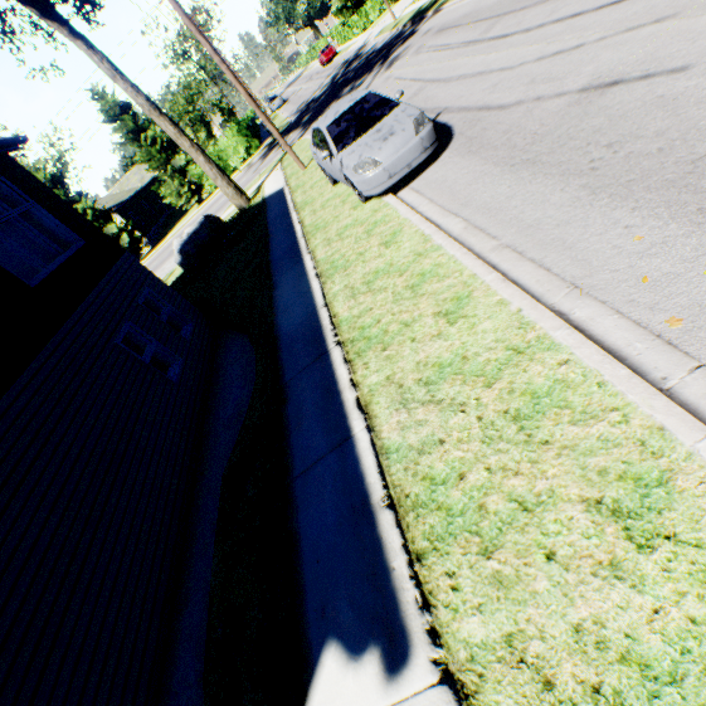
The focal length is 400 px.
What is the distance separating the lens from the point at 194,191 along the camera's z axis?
115ft

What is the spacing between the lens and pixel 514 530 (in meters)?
2.76

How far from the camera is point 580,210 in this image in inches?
177

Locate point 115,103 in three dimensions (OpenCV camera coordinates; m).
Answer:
(-18.14, -19.02, 30.43)

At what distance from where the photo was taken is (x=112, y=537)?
19.7 ft

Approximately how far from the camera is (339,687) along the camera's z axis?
283 cm

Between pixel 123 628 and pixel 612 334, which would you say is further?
pixel 123 628

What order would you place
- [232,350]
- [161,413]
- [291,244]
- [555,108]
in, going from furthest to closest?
[232,350] → [291,244] → [161,413] → [555,108]

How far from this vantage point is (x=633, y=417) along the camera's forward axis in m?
2.73

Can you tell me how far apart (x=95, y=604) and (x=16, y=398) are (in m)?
3.25

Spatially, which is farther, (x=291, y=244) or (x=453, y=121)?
(x=291, y=244)

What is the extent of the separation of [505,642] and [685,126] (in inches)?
207

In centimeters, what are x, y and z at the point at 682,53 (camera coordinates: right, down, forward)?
(422, -384, 514)

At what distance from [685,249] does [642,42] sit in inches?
187

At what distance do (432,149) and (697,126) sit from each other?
445 centimetres

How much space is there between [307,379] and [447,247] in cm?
267

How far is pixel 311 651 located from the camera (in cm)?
313

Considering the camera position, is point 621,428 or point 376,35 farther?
point 376,35

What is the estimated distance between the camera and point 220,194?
103 ft

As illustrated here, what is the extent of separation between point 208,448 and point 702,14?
35.2 ft

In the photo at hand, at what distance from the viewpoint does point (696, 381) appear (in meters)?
2.74

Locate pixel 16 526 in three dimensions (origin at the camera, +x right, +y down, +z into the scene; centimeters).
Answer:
(-424, 219, 508)

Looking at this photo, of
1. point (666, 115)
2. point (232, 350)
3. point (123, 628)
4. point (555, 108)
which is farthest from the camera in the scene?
point (232, 350)
